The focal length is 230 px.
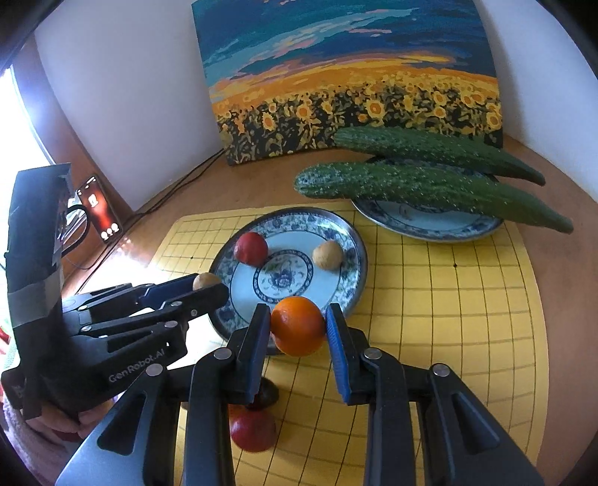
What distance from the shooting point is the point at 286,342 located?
11.5 centimetres

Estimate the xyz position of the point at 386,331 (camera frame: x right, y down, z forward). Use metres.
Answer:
(0.062, 0.058, 0.149)

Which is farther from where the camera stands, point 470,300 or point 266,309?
point 470,300

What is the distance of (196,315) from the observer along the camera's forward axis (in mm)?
135

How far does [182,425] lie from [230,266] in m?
0.164

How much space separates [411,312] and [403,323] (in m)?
0.010

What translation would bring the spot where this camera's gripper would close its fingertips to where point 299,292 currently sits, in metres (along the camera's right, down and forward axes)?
(-0.001, -0.003, 0.057)

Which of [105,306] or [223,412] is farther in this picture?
[105,306]

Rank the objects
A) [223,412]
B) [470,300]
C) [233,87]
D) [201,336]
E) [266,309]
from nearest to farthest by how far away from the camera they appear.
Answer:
[223,412] < [266,309] < [470,300] < [201,336] < [233,87]

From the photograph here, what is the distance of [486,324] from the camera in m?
0.122

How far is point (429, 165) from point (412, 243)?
11.4 centimetres

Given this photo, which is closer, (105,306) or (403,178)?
(105,306)

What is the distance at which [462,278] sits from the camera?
15.1 cm

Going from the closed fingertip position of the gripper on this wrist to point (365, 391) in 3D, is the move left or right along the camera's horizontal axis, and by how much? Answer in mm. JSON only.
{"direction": "right", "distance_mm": 21}

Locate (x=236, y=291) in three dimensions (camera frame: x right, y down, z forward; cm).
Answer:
(-5.8, 3.8, 20.5)

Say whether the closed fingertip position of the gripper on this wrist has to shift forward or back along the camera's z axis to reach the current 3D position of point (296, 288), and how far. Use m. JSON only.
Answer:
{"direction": "forward", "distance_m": 0.061}

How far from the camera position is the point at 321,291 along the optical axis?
0.181 meters

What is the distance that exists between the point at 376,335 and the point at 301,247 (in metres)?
0.106

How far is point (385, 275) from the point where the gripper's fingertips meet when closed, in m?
0.085

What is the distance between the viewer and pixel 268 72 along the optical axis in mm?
284

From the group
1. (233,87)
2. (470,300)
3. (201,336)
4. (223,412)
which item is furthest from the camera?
(233,87)

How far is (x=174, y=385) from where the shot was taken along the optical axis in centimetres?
6.3

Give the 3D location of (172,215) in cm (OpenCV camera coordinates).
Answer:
(-22.7, -6.3, 36.4)

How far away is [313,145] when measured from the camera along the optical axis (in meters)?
0.341

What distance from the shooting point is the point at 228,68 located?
0.951 ft

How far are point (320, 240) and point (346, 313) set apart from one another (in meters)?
0.082
